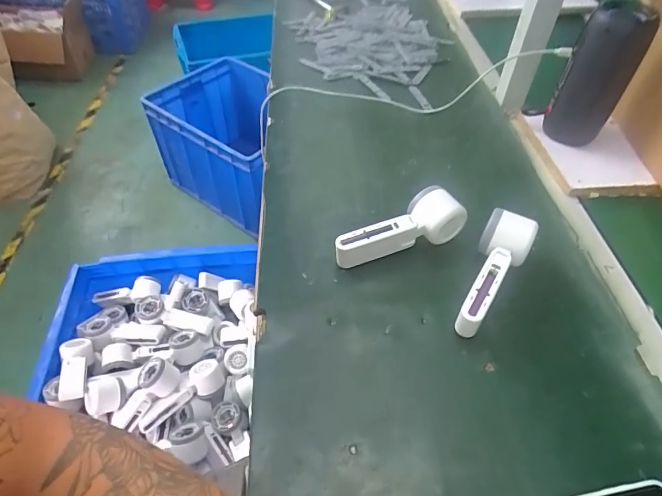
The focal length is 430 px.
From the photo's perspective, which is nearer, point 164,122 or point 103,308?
point 103,308

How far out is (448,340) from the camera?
0.458 meters

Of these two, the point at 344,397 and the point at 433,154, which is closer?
the point at 344,397

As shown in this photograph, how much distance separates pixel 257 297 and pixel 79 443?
0.739ft

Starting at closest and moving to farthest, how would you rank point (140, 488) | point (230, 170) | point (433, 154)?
point (140, 488) < point (433, 154) < point (230, 170)

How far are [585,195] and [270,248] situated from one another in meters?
0.452

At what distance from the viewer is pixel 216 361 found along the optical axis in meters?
0.840

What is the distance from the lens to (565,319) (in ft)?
1.540

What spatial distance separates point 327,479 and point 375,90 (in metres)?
0.674

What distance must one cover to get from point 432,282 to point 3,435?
41.3cm

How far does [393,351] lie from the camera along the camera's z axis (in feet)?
1.475

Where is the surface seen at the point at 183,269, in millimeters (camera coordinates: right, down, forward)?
(-362, 53, 1045)

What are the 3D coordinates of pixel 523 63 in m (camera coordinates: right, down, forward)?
(0.312, -0.300, 0.691)

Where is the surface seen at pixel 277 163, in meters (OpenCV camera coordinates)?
(-0.081, -0.129, 0.652)

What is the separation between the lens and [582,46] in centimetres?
58.4

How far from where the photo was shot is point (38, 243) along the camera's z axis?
1542mm

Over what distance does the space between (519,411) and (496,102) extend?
56.0 centimetres

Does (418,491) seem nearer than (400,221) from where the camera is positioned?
Yes

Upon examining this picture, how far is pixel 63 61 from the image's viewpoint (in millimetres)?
2316

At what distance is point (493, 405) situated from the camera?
411mm

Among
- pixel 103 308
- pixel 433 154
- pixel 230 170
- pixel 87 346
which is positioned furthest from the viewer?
pixel 230 170

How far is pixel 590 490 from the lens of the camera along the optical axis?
1.185 ft

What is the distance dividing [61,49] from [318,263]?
2515mm
